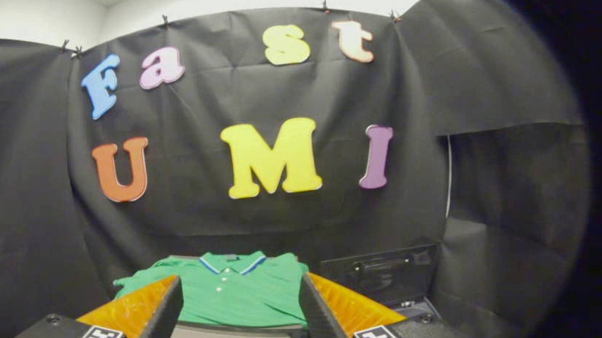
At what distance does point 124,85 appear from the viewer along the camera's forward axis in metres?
0.775

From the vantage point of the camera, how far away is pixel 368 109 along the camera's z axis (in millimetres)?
943

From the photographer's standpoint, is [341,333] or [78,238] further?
[78,238]

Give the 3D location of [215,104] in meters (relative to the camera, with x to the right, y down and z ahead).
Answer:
(-0.325, -0.302, 0.855)

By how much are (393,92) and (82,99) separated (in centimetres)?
148.5

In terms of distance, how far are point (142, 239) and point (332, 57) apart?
1265 millimetres

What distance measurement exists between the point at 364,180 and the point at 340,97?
39.7cm

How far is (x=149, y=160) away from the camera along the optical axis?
2.748ft

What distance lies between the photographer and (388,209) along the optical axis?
979 millimetres

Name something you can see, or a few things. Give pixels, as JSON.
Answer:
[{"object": "green polo shirt", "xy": [228, 291]}, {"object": "dark appliance", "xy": [381, 272]}]

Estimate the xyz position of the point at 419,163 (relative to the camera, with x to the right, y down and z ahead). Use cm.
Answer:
(53.9, -3.6, 95.6)

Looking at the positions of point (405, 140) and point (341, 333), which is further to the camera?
point (405, 140)

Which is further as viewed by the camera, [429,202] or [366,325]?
[429,202]

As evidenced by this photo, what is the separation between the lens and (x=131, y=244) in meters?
0.819

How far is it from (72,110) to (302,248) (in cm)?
133.7

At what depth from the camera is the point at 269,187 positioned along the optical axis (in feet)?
2.973

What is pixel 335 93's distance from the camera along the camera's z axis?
907mm

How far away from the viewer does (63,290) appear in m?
0.446
